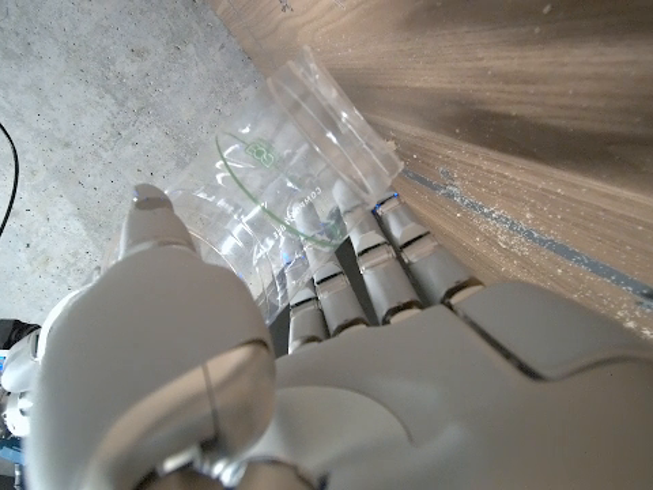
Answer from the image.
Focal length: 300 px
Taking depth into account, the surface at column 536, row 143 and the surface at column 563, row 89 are 40 millimetres apart.
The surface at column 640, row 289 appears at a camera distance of 195 millimetres.
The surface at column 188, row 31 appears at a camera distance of 682 millimetres.
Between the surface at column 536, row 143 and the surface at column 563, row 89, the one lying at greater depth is the surface at column 536, row 143.
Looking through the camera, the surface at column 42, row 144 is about 649 millimetres away.
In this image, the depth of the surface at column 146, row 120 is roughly 712 millimetres.
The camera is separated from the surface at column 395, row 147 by 355 millimetres.
